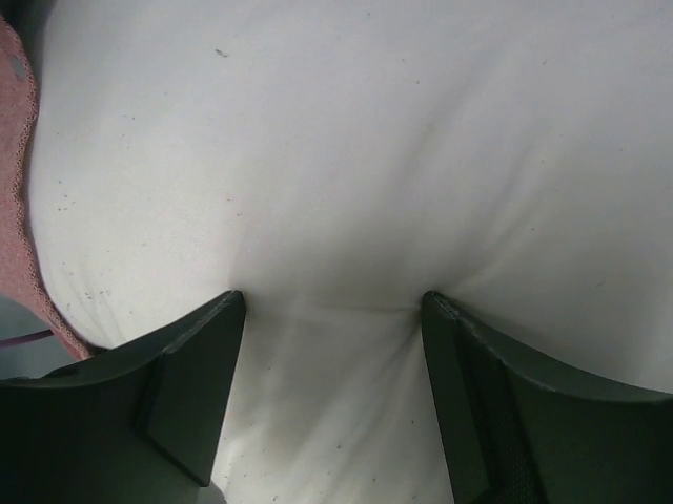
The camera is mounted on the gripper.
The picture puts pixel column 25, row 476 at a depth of 6.1 centimeters.
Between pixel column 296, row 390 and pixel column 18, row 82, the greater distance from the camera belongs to pixel column 18, row 82.
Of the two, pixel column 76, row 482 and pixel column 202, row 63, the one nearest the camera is pixel column 76, row 482.
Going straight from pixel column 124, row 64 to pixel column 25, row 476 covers 16.6 centimeters.
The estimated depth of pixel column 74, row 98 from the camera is 18.7 centimeters.
